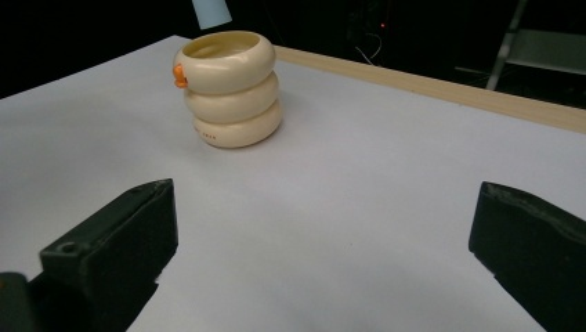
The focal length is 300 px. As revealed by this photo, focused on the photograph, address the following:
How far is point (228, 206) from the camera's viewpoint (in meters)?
0.269

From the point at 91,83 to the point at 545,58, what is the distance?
5.343ft

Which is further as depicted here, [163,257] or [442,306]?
[442,306]

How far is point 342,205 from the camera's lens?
0.850 ft

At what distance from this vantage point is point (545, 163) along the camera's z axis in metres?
0.273

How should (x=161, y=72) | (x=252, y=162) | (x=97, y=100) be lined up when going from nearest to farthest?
(x=252, y=162) < (x=97, y=100) < (x=161, y=72)

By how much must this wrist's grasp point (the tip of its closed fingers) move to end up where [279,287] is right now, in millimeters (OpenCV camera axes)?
(-18, 78, 96)

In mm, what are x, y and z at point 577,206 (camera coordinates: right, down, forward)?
(223, 32, 235)

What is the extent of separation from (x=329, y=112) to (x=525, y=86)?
1704mm

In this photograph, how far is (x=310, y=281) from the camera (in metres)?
0.210

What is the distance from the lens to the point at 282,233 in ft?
0.797

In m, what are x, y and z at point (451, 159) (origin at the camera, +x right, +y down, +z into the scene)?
(0.153, -0.006, 0.289)

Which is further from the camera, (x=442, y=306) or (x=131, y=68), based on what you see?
(x=131, y=68)

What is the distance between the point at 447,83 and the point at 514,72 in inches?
56.17

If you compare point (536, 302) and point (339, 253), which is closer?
point (536, 302)

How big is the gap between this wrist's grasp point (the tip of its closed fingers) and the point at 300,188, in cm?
16.7

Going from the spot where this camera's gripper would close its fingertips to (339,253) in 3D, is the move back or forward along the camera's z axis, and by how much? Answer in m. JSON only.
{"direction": "forward", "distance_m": 0.112}

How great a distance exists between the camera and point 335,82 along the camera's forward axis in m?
0.432

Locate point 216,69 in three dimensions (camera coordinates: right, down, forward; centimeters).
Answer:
(-6.9, -8.7, 27.1)

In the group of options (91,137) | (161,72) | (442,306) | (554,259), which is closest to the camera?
(554,259)

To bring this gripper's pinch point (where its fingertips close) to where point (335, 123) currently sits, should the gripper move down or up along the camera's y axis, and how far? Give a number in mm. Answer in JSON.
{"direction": "up", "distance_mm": 56}

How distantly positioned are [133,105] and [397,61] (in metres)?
1.590

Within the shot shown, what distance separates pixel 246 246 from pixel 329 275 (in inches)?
2.67

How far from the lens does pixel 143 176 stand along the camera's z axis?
31.0 cm

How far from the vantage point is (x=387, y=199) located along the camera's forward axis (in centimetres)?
25.9

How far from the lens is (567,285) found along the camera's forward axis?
6.2 centimetres

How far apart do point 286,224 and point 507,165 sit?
21.2 cm
